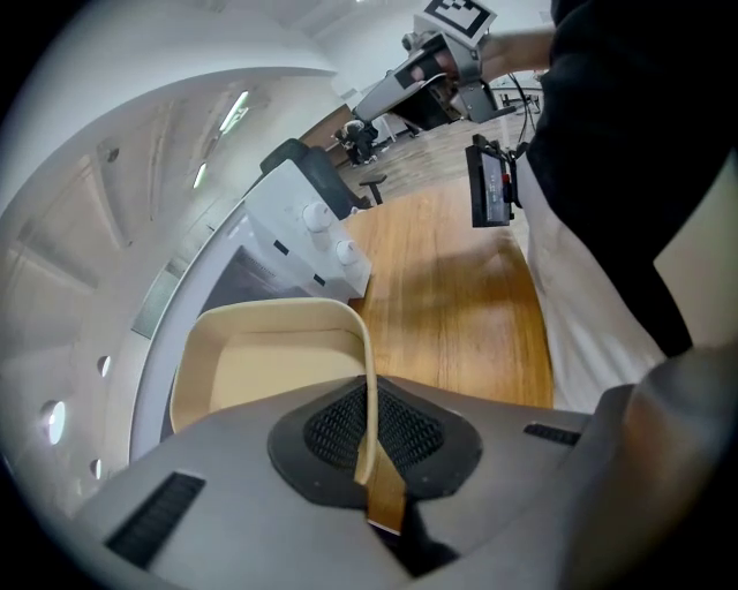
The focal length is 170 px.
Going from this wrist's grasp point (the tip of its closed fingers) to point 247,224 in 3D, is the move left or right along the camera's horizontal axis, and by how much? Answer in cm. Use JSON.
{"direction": "left", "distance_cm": 15.2}

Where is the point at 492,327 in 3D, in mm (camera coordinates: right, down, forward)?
(166, 50, 201)

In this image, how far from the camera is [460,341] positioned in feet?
0.71

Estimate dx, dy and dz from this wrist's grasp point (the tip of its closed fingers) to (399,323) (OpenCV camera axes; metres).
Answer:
(0.042, 0.000, 0.169)

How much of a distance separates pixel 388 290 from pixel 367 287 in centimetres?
5.1

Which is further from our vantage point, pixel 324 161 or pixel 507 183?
pixel 324 161

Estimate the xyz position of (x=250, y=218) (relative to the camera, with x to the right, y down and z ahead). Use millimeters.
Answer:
(-141, -87, 176)

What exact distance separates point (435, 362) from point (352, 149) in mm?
4478

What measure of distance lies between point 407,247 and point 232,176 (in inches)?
225.30

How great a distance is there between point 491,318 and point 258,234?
0.32 m

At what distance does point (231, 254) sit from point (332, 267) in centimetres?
14.9

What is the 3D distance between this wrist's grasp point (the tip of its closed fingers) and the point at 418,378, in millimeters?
143

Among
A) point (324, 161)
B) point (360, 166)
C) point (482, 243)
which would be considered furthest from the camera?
point (360, 166)

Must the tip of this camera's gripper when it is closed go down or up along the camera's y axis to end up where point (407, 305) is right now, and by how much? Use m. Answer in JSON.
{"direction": "up", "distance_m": 0.027}

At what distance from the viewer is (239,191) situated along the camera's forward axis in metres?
3.76

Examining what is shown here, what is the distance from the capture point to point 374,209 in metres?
0.52

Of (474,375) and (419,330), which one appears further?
(419,330)

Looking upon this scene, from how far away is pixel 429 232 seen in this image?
35.0 cm

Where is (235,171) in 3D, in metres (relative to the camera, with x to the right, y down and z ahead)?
(-3.554, -3.197, 3.397)

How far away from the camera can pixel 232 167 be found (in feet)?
10.86

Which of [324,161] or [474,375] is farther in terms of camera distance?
[324,161]

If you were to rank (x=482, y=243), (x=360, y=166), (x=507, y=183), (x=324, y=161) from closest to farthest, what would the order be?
(x=507, y=183), (x=482, y=243), (x=324, y=161), (x=360, y=166)

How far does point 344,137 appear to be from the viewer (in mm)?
3006

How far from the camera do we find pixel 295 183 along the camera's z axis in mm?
197

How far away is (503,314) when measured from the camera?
0.20 metres

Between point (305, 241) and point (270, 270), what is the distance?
0.06 meters

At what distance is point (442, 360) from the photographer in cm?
21.6
